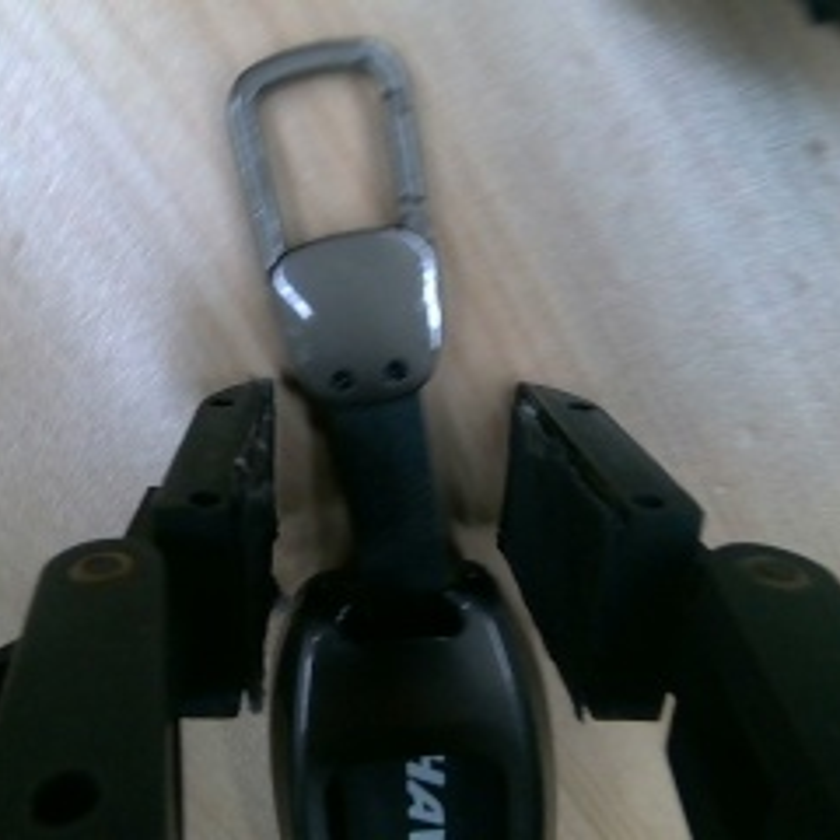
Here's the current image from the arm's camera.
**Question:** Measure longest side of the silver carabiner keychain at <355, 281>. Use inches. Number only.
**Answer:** 1.7

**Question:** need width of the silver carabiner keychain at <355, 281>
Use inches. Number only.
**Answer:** 0.8

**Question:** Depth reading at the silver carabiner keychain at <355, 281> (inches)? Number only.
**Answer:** 3.3

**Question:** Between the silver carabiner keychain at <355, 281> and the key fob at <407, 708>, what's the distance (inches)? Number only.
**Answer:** 1.9

